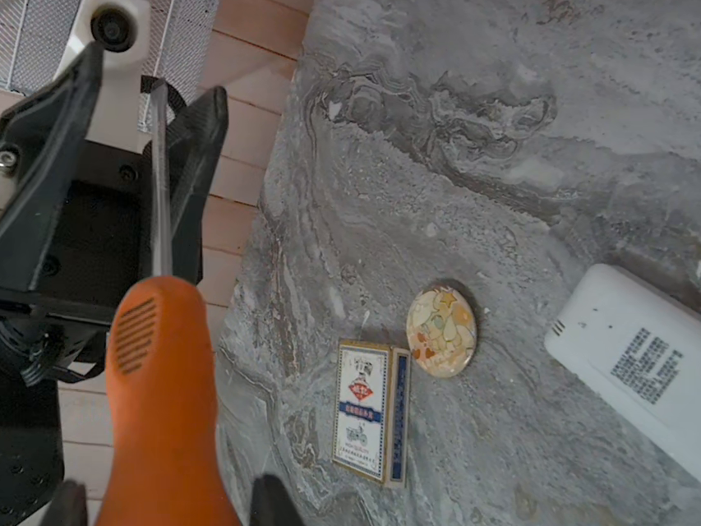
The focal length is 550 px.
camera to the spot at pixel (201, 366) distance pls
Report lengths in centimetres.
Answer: 10.1 cm
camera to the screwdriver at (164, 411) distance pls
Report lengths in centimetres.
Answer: 9.0 cm
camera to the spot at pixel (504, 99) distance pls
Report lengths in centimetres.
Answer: 41.6 cm
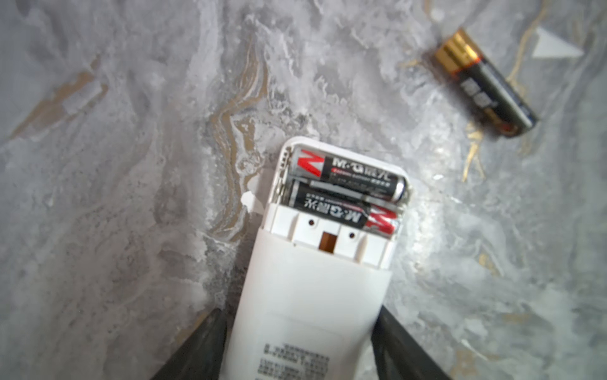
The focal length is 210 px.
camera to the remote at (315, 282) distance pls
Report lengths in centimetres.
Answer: 7.5 cm
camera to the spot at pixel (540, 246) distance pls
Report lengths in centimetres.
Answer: 9.0 cm
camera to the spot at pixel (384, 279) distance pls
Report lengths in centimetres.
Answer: 7.8 cm
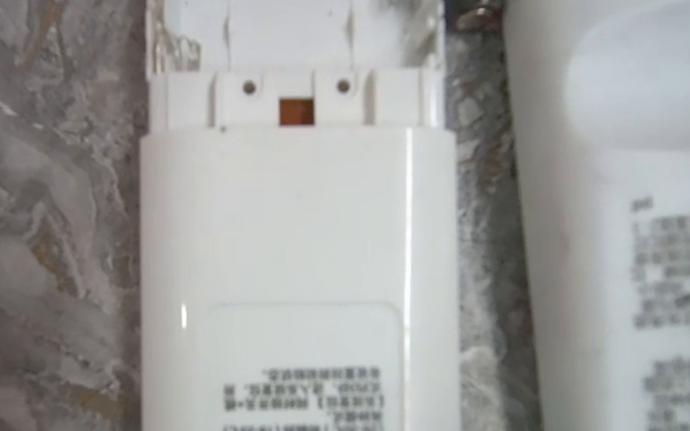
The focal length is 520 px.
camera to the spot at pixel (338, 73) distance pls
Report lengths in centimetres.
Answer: 9.1 cm
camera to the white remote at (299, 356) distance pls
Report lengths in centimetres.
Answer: 8.1 cm
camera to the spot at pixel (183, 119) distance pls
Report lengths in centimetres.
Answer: 8.6 cm
